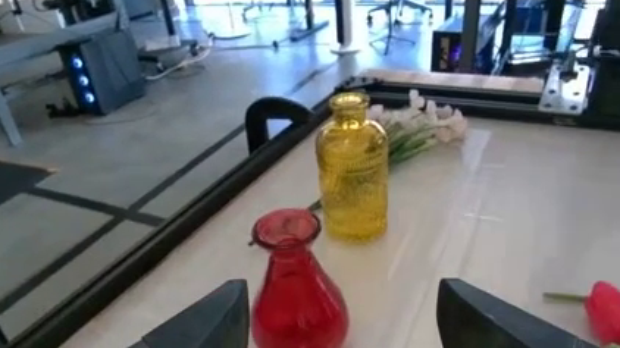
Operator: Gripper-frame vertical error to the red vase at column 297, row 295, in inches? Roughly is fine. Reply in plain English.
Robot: You'd move 4in down.
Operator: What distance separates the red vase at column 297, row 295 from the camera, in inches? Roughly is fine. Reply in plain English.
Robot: It's 12in away.
